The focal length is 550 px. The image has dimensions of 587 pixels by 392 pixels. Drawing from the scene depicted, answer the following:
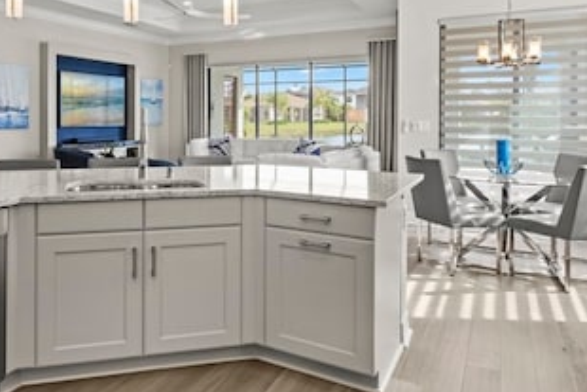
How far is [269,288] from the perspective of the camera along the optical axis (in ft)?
8.57

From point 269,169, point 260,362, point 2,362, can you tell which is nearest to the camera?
point 2,362

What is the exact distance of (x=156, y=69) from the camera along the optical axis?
9118 mm

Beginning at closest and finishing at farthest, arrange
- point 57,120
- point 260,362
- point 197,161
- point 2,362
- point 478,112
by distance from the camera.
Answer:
point 2,362 < point 260,362 < point 197,161 < point 478,112 < point 57,120

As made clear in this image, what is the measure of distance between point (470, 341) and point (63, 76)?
6201 mm

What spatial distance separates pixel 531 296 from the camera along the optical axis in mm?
4073

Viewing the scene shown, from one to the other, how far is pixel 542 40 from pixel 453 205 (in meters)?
1.95

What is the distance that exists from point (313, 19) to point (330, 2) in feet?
1.80

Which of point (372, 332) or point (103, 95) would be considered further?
point (103, 95)

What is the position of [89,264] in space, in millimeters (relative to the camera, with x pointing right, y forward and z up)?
(-870, 2291, -287)

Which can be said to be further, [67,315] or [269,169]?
[269,169]

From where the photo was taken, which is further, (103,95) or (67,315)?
(103,95)

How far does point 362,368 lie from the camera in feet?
8.15

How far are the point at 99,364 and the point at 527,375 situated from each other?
6.31 ft

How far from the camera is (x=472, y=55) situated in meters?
5.49

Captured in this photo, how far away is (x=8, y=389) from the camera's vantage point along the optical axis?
7.37 ft

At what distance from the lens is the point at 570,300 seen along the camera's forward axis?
4037mm

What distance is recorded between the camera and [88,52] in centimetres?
744

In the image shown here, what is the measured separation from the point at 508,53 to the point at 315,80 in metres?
4.71

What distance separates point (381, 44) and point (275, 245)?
6265 mm

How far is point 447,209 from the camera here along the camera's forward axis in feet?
14.4

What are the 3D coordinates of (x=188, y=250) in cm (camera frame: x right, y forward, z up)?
(-48, 247, -24)

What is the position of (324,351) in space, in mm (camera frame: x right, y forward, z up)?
(109, 2545, -649)
